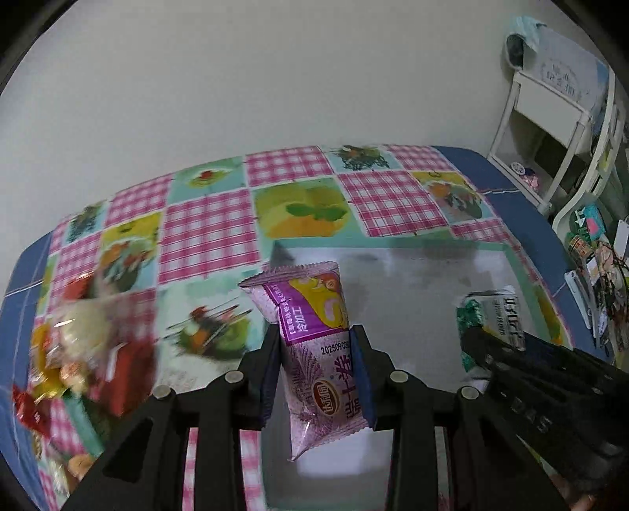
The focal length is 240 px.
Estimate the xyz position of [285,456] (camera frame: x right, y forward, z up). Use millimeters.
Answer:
(-21, 142, -141)

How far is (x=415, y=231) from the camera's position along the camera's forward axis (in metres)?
0.275

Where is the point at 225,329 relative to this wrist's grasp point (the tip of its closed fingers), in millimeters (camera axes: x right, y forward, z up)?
(-80, 75, -19)

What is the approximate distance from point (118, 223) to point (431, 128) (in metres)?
0.590

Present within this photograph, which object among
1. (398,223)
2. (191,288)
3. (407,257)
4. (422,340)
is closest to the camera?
(422,340)

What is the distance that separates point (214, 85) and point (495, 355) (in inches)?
16.56

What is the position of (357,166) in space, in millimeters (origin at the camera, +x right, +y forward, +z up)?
(67, 339, 158)

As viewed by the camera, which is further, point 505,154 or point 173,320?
point 505,154

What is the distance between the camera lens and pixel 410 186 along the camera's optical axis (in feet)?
1.049

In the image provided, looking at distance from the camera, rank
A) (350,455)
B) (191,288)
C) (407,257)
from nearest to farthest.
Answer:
(350,455), (191,288), (407,257)

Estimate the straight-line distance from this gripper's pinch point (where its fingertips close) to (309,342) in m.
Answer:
0.030

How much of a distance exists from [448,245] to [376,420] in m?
0.250

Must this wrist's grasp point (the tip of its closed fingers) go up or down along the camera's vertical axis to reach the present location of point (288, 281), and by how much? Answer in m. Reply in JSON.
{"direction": "up", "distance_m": 0.030}

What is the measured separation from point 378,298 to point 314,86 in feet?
1.052

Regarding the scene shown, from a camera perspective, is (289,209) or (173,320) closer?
(173,320)

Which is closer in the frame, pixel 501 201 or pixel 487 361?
pixel 487 361

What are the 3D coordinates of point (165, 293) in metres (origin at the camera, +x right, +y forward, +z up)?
(-0.157, 0.221, -0.025)

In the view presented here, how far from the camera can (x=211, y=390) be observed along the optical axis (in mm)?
68

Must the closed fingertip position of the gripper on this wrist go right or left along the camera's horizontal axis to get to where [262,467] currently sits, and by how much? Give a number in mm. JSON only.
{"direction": "left", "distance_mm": 38}

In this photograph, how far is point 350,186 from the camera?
310 mm

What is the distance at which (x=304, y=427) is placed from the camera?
0.091 meters

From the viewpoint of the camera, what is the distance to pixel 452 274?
9.40 inches

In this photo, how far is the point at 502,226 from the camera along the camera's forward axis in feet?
0.968

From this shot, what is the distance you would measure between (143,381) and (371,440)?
8.08 inches

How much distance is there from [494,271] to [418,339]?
0.497ft

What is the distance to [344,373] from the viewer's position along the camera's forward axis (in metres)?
0.100

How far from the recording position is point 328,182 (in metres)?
0.313
